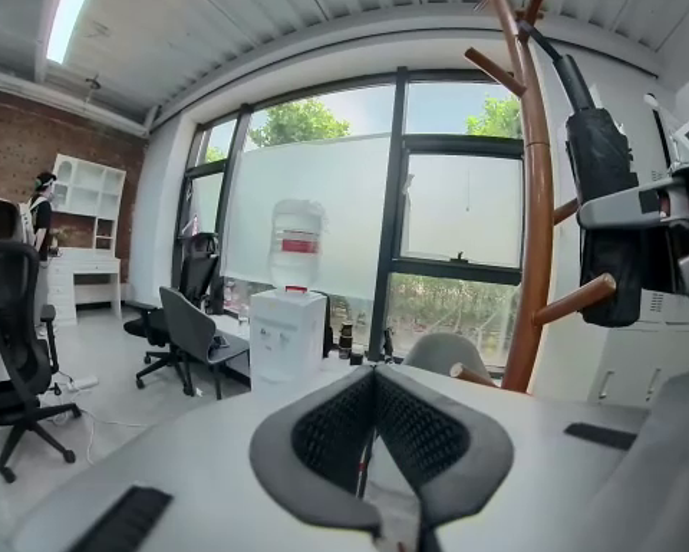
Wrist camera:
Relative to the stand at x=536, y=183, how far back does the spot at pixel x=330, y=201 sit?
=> approximately 137 cm
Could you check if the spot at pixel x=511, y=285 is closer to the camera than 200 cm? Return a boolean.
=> true
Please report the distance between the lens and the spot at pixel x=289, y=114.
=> approximately 170 cm
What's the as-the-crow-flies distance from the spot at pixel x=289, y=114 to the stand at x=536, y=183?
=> approximately 220 cm
